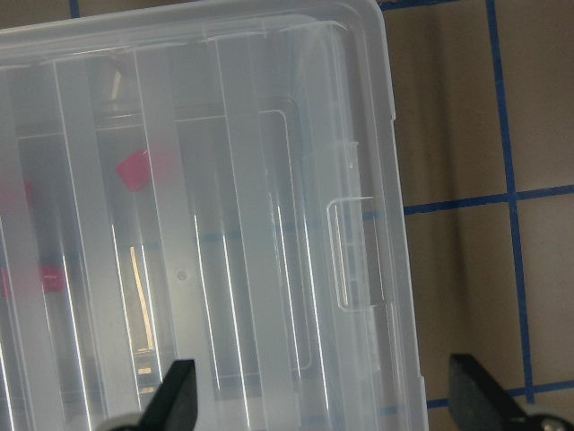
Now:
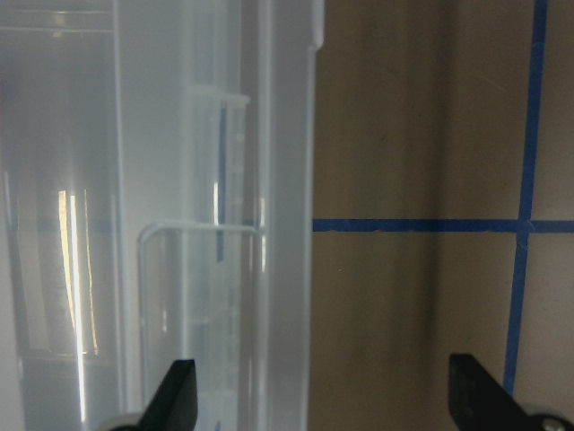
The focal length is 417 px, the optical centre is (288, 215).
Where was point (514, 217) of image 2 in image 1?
[504, 192]
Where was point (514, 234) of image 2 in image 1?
[506, 203]
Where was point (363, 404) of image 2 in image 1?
[425, 332]
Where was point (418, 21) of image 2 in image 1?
[421, 79]
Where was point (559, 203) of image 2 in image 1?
[532, 178]
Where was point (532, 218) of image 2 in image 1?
[516, 191]
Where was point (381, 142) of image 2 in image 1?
[410, 156]
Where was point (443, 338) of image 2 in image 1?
[472, 279]
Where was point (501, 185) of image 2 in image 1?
[492, 172]
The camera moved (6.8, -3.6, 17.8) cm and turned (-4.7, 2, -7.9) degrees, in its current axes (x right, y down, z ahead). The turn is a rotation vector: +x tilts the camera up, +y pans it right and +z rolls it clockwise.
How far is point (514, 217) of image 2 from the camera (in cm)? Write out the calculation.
Same point in image 1: (504, 192)
Lens distortion: small
Without the rotation = (504, 192) rotated by (4.7, -2, 7.9) degrees = (490, 187)
Shift in y = 187 − 217 = -30 px
Pixels from centre = 187 − 215 = -28 px
Depth = (focal length × move down − pixels from centre × move ahead) / shift = (417 × (-3.6) − (-28) × 17.8) / (-30) = (-1501.2 − (-498.4)) / (-30) = -1002.8 / (-30) = 33.4 cm
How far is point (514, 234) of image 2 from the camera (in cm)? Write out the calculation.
Same point in image 1: (506, 203)
Lens distortion: small
Without the rotation = (506, 203) rotated by (4.7, -2, 7.9) degrees = (490, 198)
Shift in y = 198 − 234 = -36 px
Pixels from centre = 198 − 215 = -17 px
Depth = (focal length × move down − pixels from centre × move ahead) / shift = (417 × (-3.6) − (-17) × 17.8) / (-36) = (-1501.2 − (-302.6)) / (-36) = -1198.6 / (-36) = 33.3 cm
